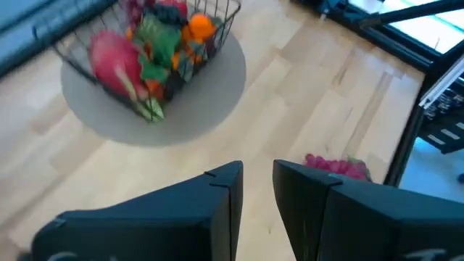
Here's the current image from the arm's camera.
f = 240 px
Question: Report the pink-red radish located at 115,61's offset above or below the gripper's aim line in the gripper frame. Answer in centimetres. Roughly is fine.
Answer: up by 3 centimetres

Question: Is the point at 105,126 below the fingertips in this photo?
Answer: no

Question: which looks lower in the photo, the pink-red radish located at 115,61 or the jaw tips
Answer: the jaw tips

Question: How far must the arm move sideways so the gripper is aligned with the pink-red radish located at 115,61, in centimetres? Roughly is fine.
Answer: left by 21 centimetres

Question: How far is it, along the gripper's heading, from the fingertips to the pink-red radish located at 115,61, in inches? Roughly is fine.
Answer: 12 inches

